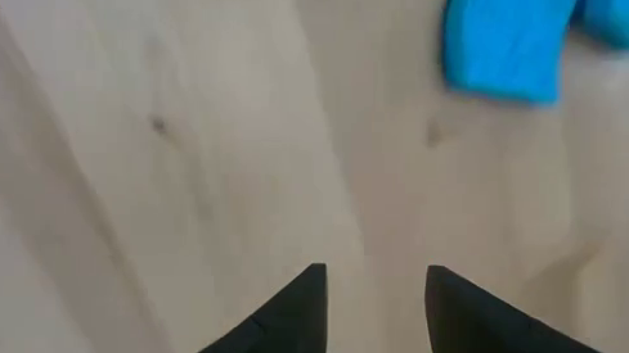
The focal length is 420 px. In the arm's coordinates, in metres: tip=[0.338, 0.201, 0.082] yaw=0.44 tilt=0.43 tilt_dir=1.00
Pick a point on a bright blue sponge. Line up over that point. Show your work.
Bright blue sponge: pixel (504, 22)
Going straight down, the gripper lands at: (303, 238)
Offset right in the picture: about 0.088 m
Offset up in the picture: about 0.093 m
Picture right, in the arm's axes = (cos(yaw), sin(yaw)) = (cos(0.44), sin(0.44)) = (0.905, 0.426)
Picture up, in the arm's axes = (-sin(yaw), cos(yaw)) = (-0.426, 0.905)
Move = offset right * picture right + offset up * picture up = 0.088 * (0.905, 0.426) + 0.093 * (-0.426, 0.905) = (0.040, 0.122) m
New position = tip + move = (0.338, 0.201) + (0.040, 0.122) = (0.378, 0.323) m
Length of the move = sqrt(0.040^2 + 0.122^2) = 0.128 m
Lined up to begin with (within 0.02 m)? 0.128 >= 0.02, so no
